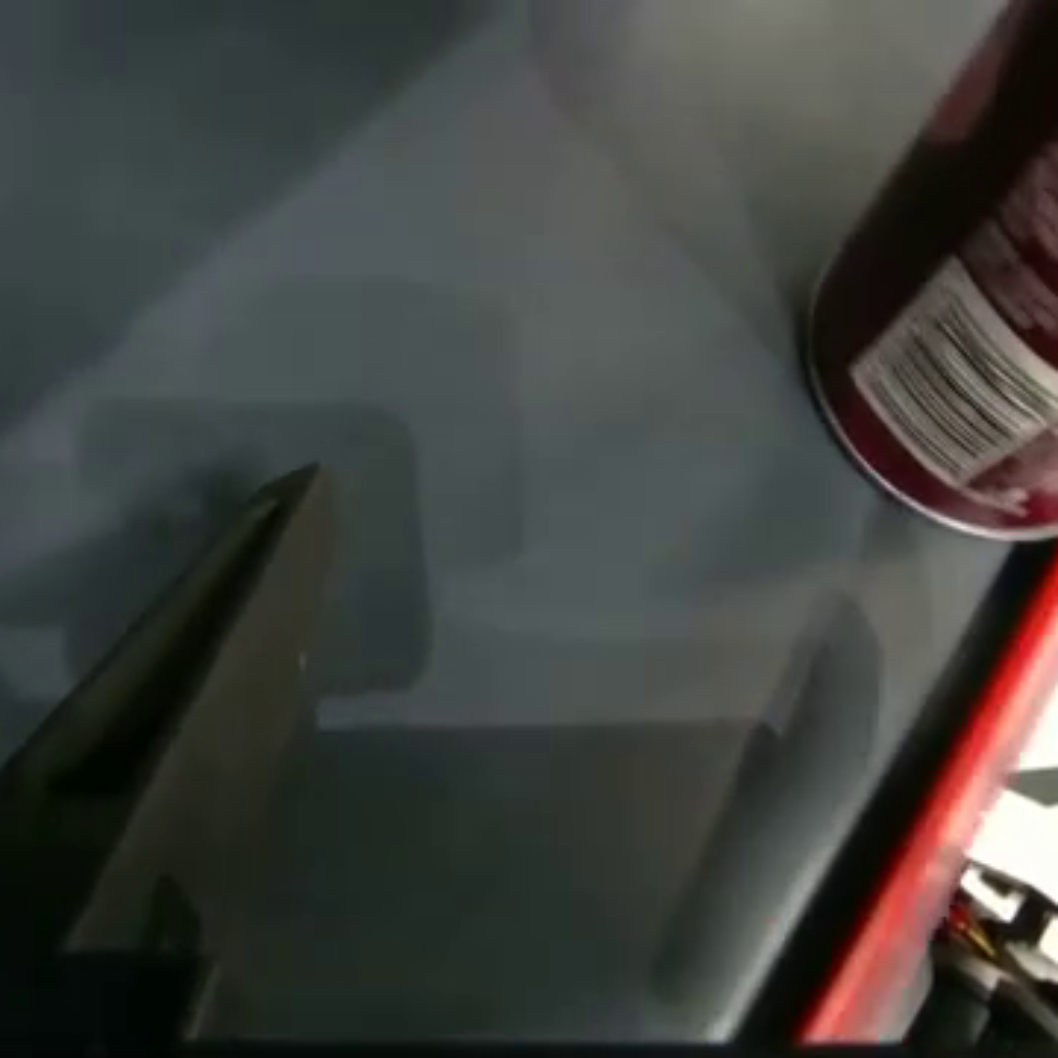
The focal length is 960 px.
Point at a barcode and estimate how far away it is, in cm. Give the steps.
Location: (968, 395)
Edges: (898, 321), (1017, 443)
Apparent span = sqrt((1017 - 898)**2 + (443 - 321)**2) = 170 px
Physical span ~ 2.4 cm
Depth = focal length * physical span / apparent span = 960 * 2.4 / 170 = 13.6 cm
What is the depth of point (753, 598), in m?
0.150
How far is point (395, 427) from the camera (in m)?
0.149
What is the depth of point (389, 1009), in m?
0.123
